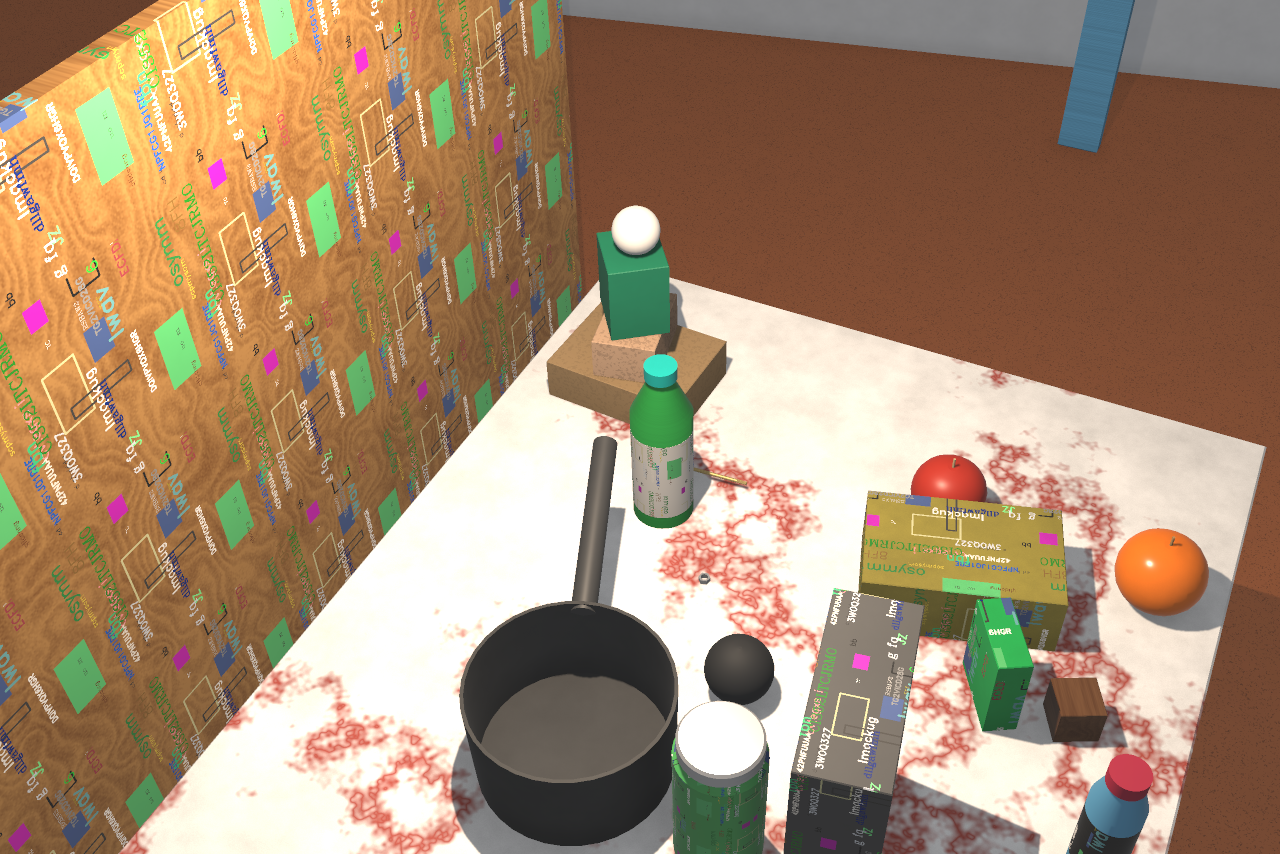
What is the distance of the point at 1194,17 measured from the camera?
331.6 cm

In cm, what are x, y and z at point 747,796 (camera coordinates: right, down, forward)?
(7.5, 25.9, 95.3)

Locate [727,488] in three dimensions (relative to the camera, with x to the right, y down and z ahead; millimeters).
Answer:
(86, 60, 1335)

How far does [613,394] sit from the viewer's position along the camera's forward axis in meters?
1.387

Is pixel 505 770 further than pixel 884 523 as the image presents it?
No

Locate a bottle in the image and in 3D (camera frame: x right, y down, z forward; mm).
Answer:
(1114,809), at (334, 269, 959)

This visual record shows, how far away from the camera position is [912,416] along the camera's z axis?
1.402 meters

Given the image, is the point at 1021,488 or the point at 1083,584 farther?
the point at 1021,488

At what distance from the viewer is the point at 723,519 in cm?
130.6

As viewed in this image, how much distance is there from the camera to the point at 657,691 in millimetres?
1132

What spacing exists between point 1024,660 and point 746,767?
270 mm

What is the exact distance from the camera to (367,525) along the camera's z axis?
54.13 inches

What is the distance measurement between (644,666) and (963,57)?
2.793 metres

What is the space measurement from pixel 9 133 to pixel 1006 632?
805mm

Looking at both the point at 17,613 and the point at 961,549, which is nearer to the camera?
the point at 17,613

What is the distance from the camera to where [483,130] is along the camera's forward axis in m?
1.351

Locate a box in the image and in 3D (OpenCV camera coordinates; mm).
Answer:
(966, 562), at (282, 117, 1175)

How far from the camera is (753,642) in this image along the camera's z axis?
44.51 inches

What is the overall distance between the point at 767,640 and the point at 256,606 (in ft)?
1.518
